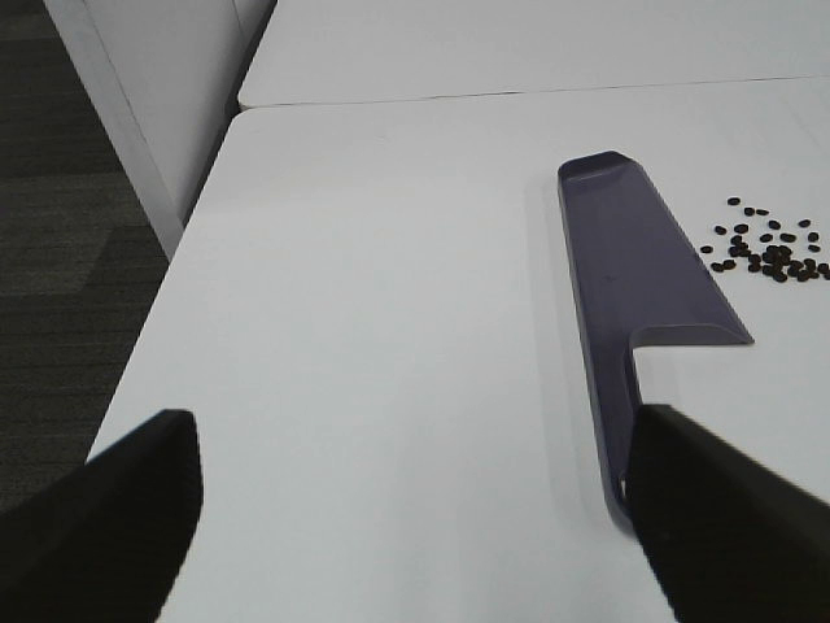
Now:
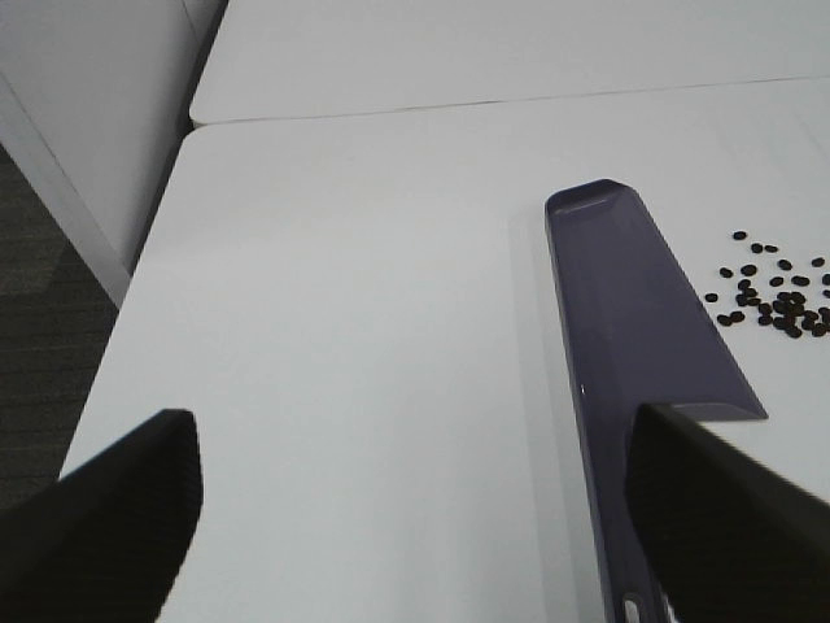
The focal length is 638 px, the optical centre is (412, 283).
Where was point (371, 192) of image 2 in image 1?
[400, 163]
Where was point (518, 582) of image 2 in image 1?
[525, 465]
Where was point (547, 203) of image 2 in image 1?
[560, 170]
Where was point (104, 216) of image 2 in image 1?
[165, 169]
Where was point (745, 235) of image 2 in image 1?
[738, 201]
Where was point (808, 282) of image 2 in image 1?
[795, 238]
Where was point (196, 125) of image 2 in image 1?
[243, 108]
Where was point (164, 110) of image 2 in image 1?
[215, 96]
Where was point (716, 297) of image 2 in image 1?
[711, 249]
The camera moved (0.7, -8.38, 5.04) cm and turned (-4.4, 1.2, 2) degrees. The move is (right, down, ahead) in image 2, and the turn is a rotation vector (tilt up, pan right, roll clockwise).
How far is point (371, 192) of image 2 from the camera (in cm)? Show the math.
In image 1: (400, 163)
Lens distortion: small
Corrected for the turn = (400, 163) rotated by (4.4, -1.2, -2) degrees = (381, 112)
Disparity in y = 112 - 192 = -80 px
Pixels from centre = 112 - 283 = -171 px
Depth = (focal length * move down - pixels from centre * move ahead) / disparity = (638 * (-8.38) - (-171) * 5.04) / (-80) = (-5346.44 - (-861.84)) / (-80) = -4484.6 / (-80) = 56.1 cm
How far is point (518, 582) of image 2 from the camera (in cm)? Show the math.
In image 1: (525, 465)
Lens distortion: small
Corrected for the turn = (525, 465) rotated by (4.4, -1.2, -2) degrees = (515, 409)
Disparity in y = 409 - 582 = -173 px
Pixels from centre = 409 - 283 = 126 px
Depth = (focal length * move down - pixels from centre * move ahead) / disparity = (638 * (-8.38) - 126 * 5.04) / (-173) = (-5346.44 - 635.04) / (-173) = -5981.48 / (-173) = 34.6 cm
